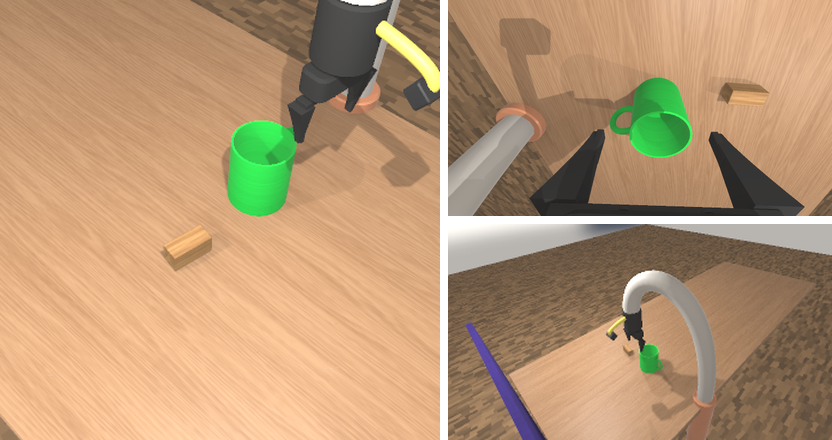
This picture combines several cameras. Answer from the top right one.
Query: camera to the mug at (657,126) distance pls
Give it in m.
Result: The mug at (657,126) sits about 0.319 m away.
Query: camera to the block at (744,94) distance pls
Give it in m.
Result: The block at (744,94) sits about 0.277 m away.
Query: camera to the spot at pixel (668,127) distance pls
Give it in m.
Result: The spot at pixel (668,127) sits about 0.308 m away.
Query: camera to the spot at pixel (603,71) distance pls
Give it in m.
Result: The spot at pixel (603,71) sits about 0.297 m away.
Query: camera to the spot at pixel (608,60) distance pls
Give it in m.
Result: The spot at pixel (608,60) sits about 0.286 m away.
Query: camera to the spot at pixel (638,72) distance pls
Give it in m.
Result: The spot at pixel (638,72) sits about 0.296 m away.
